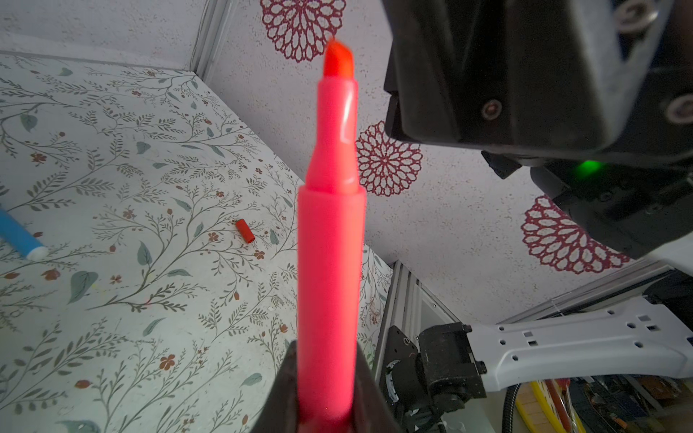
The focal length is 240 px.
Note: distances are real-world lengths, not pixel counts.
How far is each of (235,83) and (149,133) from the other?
32.2 centimetres

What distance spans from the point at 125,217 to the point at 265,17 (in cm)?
52.6

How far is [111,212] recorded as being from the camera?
307mm

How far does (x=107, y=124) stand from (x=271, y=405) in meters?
0.491

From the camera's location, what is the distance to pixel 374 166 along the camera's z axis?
0.604m

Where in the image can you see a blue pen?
(18, 234)

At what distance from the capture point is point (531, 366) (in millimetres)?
286

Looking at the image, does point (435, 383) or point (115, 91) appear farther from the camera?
point (115, 91)

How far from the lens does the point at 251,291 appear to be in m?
0.356

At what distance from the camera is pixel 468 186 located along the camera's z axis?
538mm

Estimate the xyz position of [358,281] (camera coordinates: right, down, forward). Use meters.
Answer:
(0.008, 0.015, 0.058)

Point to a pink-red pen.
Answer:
(331,244)

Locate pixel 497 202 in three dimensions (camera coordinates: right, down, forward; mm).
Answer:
(376, -24, 528)

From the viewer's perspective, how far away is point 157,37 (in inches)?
21.53

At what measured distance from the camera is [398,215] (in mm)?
625

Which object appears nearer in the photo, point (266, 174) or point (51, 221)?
point (51, 221)

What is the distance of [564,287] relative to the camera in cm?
54.5

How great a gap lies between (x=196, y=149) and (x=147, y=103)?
122 mm

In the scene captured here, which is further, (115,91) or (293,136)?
(293,136)

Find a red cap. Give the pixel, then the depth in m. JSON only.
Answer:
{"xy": [244, 230], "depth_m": 0.401}
